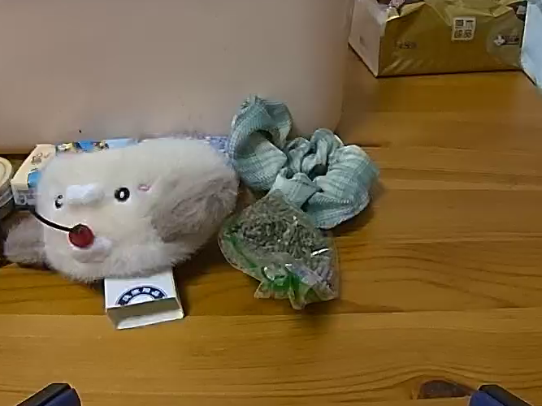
Measured point to point, the beige bin at <141, 28> and the teal scrunchie at <313, 186> are 12.7 centimeters apart.
For the beige bin versus the cream fluffy plush at <136, 208>, closer to the camera is the cream fluffy plush.
Width-wise, the cream fluffy plush at <136, 208> comes in at 5.6 centimeters.
